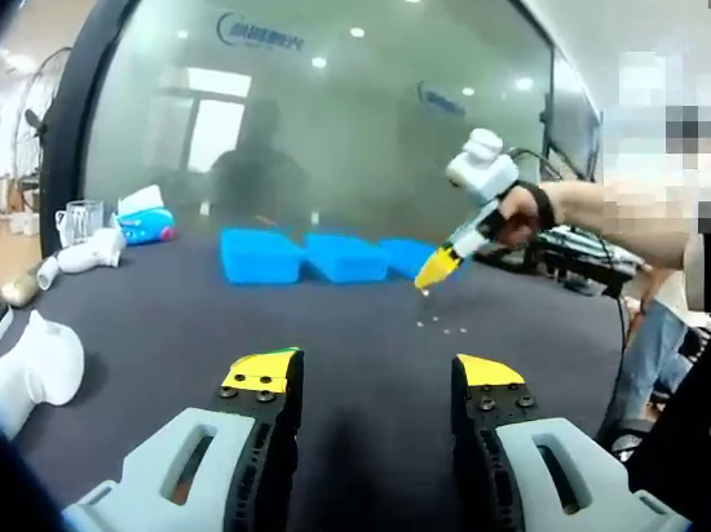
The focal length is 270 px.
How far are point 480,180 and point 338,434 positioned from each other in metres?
0.28

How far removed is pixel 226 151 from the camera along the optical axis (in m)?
0.55

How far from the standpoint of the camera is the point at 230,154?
1.837ft

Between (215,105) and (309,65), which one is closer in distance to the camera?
(215,105)

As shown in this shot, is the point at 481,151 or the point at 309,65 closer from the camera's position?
the point at 481,151

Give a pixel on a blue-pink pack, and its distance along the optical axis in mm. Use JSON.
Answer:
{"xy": [148, 217], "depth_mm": 428}

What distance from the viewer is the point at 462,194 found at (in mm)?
953

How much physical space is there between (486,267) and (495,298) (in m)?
0.30

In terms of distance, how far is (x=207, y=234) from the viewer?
1.946ft

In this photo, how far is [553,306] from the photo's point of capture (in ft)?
1.44

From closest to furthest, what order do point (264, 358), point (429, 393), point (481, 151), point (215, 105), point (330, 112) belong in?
point (264, 358) → point (429, 393) → point (481, 151) → point (215, 105) → point (330, 112)

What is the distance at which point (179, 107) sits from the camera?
0.46 m

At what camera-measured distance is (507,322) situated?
0.36 metres

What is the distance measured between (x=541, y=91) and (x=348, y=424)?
1761 millimetres

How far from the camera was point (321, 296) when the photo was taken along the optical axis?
38.9 centimetres

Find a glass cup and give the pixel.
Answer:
[76,214]

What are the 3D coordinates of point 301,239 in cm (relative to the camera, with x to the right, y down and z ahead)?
(-14.2, -6.8, 71.5)

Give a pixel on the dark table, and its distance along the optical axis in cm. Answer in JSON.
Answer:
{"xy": [219, 315], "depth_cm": 27.7}

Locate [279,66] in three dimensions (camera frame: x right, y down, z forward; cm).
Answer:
(-20.3, -48.6, 53.1)

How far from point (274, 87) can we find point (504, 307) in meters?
0.70
